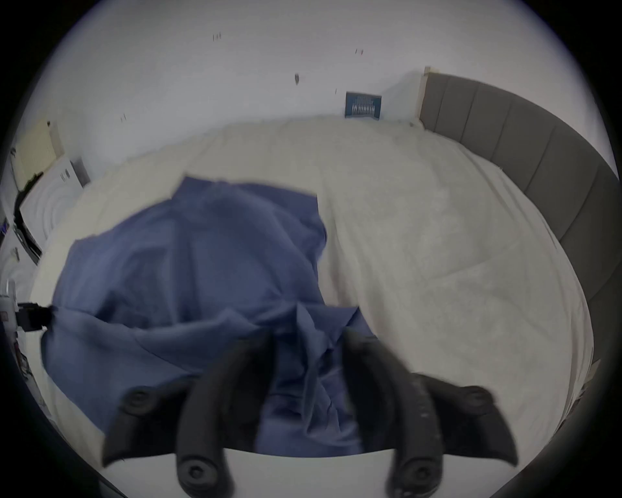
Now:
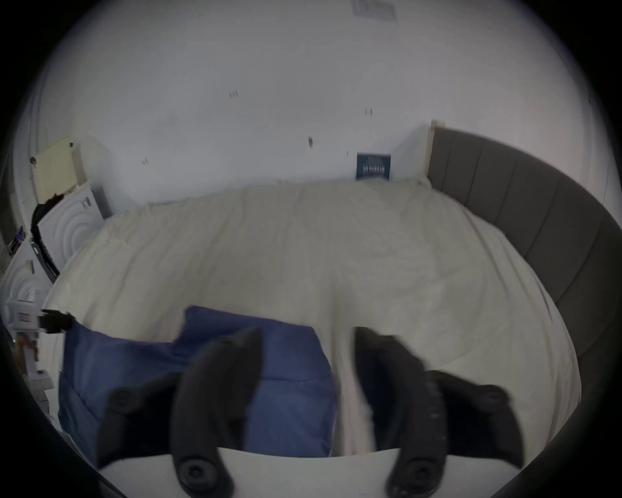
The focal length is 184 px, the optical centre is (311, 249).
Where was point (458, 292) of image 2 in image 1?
[464, 201]
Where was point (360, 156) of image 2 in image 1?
[349, 94]
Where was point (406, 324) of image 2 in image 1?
[413, 218]
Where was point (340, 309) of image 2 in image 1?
[332, 199]
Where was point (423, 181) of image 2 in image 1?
[415, 123]
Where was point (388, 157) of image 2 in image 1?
[378, 98]
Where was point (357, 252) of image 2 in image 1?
[348, 158]
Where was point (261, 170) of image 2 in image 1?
[244, 110]
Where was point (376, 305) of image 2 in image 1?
[375, 198]
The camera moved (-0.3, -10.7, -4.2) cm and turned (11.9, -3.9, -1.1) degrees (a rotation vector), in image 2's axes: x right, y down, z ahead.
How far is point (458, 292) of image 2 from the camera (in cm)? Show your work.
Same point in image 1: (464, 201)
Lens distortion: too large to triangulate
Depth by eye ≈ 26.5 cm
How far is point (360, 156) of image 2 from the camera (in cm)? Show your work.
Same point in image 1: (349, 94)
Lens distortion: too large to triangulate
Depth by eye ≈ 80.4 cm
